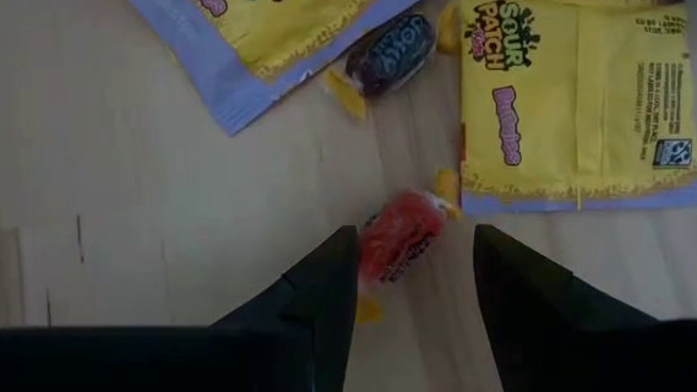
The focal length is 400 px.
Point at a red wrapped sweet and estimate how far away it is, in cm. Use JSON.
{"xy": [399, 239], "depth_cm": 11.1}
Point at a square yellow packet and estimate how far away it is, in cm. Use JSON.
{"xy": [575, 97], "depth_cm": 12.4}
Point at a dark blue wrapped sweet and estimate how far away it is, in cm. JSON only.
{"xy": [390, 52], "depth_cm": 11.8}
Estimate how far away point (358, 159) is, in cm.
12.6
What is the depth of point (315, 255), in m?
0.09
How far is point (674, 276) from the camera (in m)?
0.13
